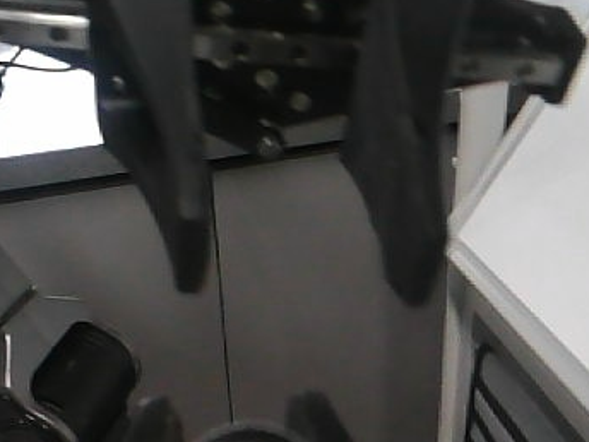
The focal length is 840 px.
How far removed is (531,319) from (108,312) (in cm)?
60.0

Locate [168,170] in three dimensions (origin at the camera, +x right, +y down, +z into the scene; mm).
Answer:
(-25, -10, 167)

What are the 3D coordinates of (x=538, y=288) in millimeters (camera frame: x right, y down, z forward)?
(178, 50, 632)

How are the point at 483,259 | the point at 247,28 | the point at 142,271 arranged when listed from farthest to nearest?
the point at 142,271 → the point at 483,259 → the point at 247,28

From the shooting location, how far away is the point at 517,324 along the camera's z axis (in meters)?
0.64

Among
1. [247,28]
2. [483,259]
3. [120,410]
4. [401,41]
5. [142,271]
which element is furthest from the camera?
[142,271]

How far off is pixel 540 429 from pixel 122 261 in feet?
1.78

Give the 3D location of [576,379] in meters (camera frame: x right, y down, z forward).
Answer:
(0.186, 0.105, 0.573)

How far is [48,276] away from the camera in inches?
39.93

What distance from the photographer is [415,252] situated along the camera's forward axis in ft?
0.56

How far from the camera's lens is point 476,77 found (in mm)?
225

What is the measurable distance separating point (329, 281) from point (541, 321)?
0.52 metres

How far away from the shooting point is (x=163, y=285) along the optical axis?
3.483 ft

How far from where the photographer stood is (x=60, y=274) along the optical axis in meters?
1.02

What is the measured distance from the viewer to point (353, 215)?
1.08 meters

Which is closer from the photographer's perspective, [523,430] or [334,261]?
[523,430]

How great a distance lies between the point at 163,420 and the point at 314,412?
0.78 inches

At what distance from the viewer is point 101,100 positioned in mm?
199

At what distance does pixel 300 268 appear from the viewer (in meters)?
1.10

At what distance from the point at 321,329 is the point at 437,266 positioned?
99.7cm

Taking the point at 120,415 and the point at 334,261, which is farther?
the point at 334,261

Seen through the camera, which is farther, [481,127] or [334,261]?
[334,261]

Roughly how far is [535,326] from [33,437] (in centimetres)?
35.9
